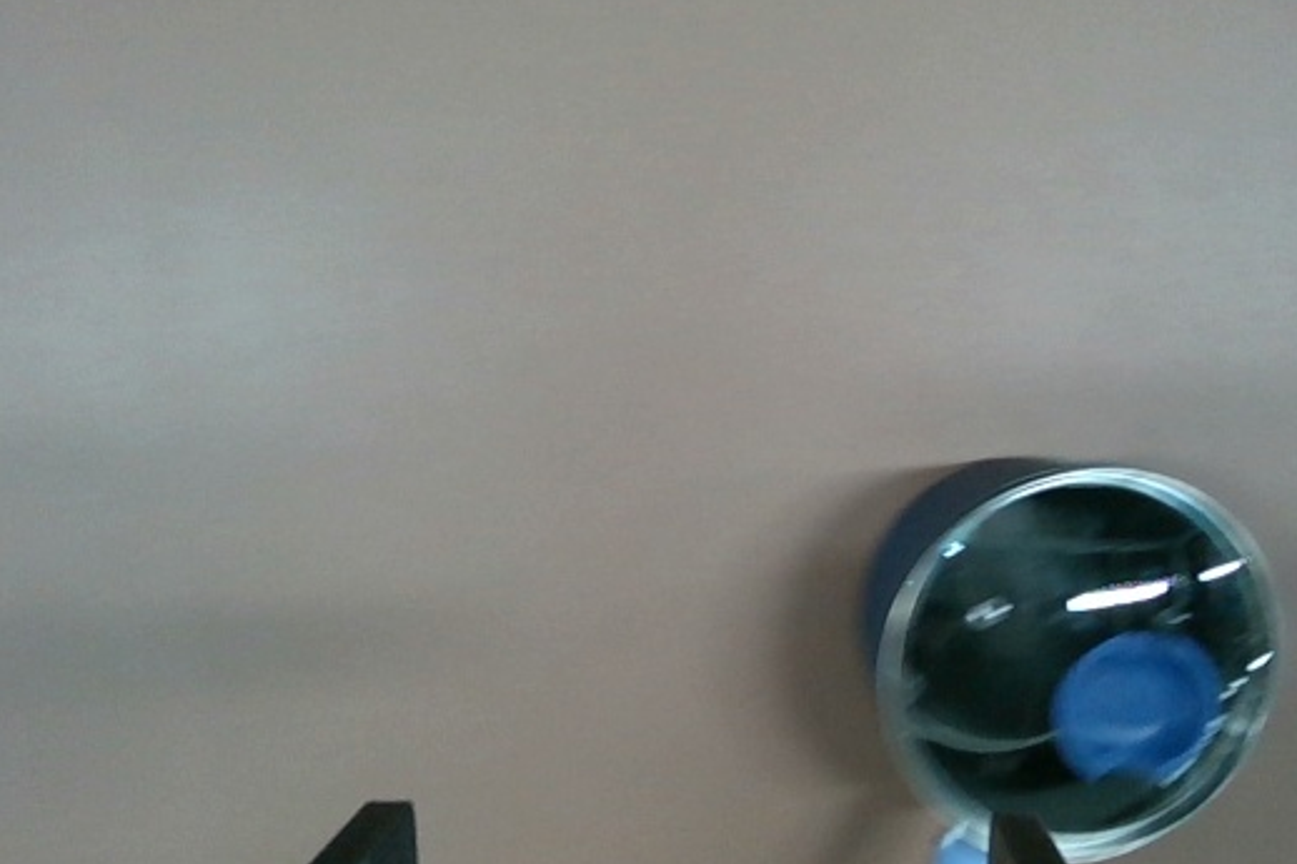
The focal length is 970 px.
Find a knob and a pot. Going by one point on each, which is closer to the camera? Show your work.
Knob: pixel (1140, 709), depth ≈ 36.4 cm
Pot: pixel (1007, 614), depth ≈ 43.9 cm
Comparison: 36.4 < 43.9
Closer to the camera: knob
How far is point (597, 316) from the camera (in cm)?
45.1
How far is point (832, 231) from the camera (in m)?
0.455
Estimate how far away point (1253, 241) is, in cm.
47.5
